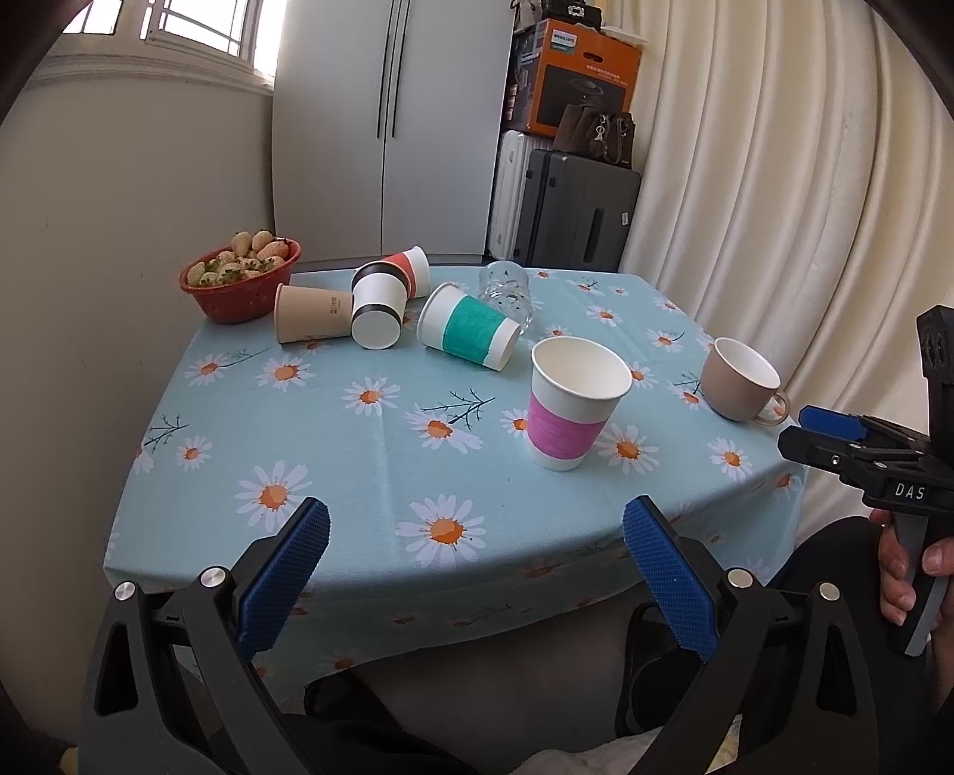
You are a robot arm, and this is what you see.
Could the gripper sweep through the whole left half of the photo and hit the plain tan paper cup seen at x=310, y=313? yes
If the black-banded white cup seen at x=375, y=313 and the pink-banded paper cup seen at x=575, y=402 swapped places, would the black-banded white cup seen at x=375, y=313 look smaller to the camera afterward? no
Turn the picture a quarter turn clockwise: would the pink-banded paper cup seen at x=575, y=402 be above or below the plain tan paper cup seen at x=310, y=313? below
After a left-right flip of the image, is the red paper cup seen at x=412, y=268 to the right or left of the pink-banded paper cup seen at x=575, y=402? right
